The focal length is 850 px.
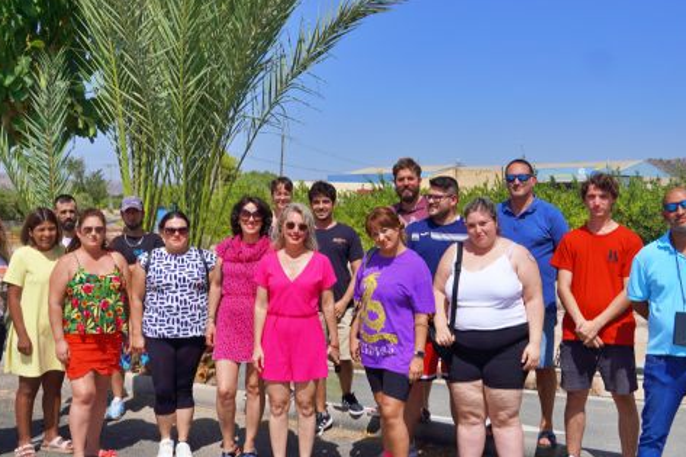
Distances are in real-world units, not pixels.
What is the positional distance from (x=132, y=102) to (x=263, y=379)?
400cm

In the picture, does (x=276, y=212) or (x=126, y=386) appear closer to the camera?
(x=276, y=212)

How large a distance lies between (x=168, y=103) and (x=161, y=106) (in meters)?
0.07

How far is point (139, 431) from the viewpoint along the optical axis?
256 inches

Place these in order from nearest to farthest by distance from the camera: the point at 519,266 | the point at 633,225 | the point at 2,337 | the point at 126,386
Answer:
the point at 519,266
the point at 2,337
the point at 126,386
the point at 633,225

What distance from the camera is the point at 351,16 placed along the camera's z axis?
8.04m

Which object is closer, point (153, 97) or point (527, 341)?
point (527, 341)

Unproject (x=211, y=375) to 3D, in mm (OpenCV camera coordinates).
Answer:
(-1275, 1416, 8199)

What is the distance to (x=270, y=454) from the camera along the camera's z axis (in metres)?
5.91

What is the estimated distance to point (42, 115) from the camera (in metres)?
8.95

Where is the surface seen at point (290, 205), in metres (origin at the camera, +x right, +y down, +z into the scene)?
(-0.32, -0.14, 5.13)

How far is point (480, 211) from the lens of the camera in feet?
15.8

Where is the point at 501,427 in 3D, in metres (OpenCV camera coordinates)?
(0.91, 1.14, 4.86)

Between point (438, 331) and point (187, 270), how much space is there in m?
1.75

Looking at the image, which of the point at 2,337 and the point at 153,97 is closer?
the point at 2,337

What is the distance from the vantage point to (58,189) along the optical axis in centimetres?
901

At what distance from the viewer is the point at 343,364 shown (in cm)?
670

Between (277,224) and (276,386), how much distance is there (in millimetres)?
987

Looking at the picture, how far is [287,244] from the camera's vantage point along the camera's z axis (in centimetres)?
509

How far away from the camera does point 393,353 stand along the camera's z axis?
194 inches

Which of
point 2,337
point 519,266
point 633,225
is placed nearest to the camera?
point 519,266

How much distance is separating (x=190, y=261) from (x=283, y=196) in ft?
3.25

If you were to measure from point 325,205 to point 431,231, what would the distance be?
3.08 ft
